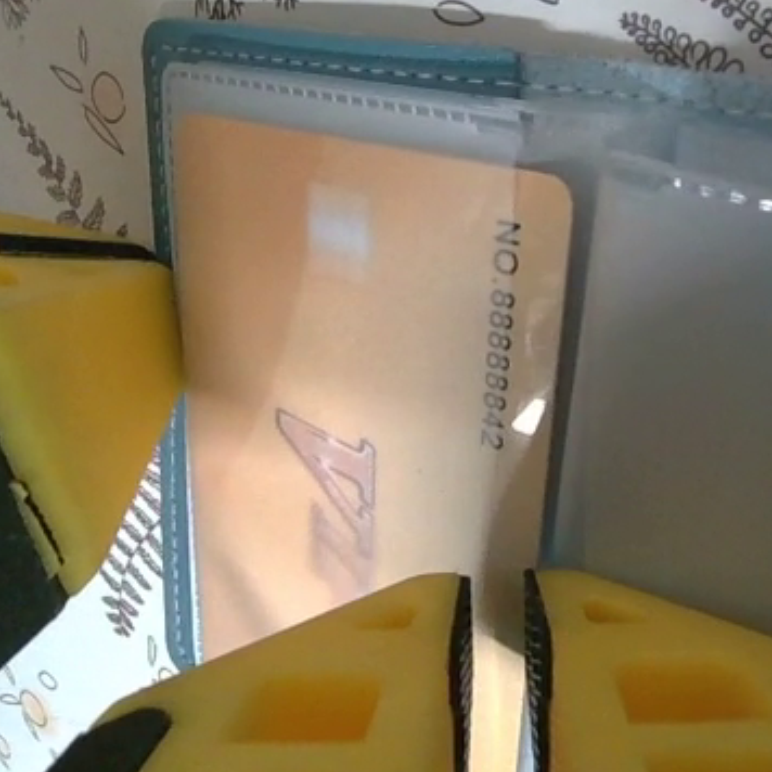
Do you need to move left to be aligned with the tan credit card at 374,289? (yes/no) Yes.
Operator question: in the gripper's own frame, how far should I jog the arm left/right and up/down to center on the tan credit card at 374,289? 1.4 cm left, then 3.1 cm up.
